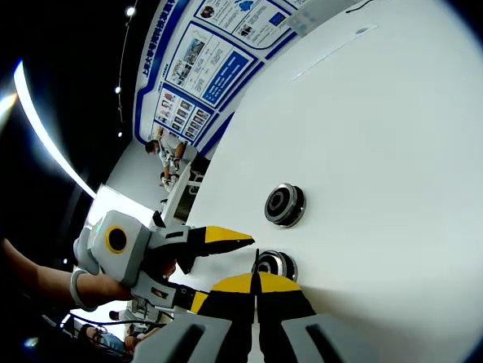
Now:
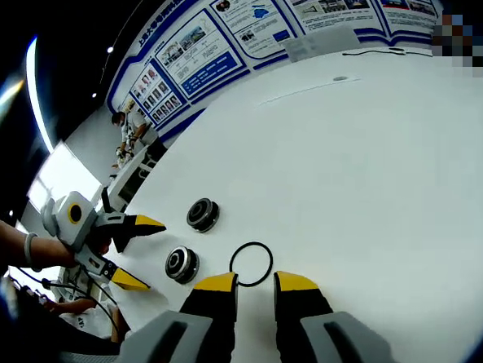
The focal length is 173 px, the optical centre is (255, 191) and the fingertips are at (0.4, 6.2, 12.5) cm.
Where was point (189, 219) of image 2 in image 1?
[269, 214]
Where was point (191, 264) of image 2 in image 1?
[289, 271]
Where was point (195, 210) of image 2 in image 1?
[274, 201]
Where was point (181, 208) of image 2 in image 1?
[254, 208]
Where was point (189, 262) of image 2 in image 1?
[285, 269]
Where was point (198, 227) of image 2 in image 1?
[283, 221]
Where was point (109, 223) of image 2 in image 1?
[168, 243]
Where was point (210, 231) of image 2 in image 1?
[300, 222]
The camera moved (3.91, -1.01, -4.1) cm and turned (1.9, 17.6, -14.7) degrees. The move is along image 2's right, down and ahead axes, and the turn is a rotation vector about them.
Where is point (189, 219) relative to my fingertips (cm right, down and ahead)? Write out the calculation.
Match in image 1: (269, 214)
Lens distortion: too large to triangulate
Depth ≈ 20.6 cm
Right of the camera ≈ -8.4 cm
Down from the camera ≈ 3.5 cm
From the fingertips = (right, down, depth) - fingertips = (-8.4, 3.5, 20.6) - (0.4, 6.2, 12.5) = (-8.8, -2.7, 8.1) cm
Between the fingers? no
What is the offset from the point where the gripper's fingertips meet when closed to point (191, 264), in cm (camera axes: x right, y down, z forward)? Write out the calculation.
Match in image 1: (289, 271)
Lens distortion: too large to triangulate
Depth ≈ 16.5 cm
Right of the camera ≈ -6.8 cm
Down from the camera ≈ 7.8 cm
From the fingertips = (right, down, depth) - fingertips = (-6.8, 7.8, 16.5) - (0.4, 6.2, 12.5) = (-7.2, 1.6, 4.0) cm
Between the fingers? no
